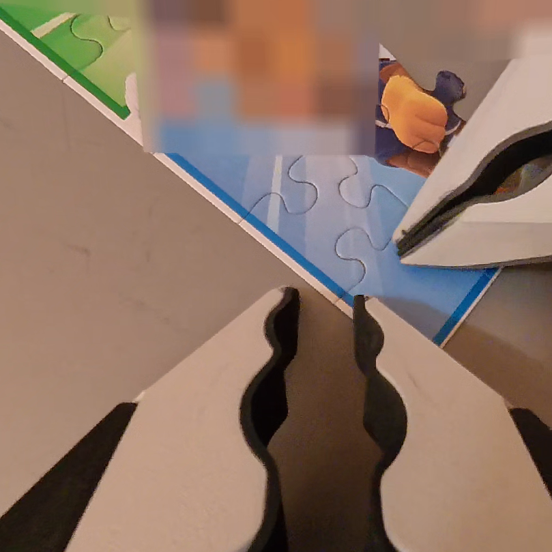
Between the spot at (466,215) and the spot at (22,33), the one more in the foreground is the spot at (466,215).
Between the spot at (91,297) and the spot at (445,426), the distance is ten centimetres.
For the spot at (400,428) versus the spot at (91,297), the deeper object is the spot at (91,297).
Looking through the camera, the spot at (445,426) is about nine centimetres away.
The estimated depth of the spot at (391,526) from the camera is seven centimetres.
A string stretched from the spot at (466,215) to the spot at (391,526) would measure nine centimetres.
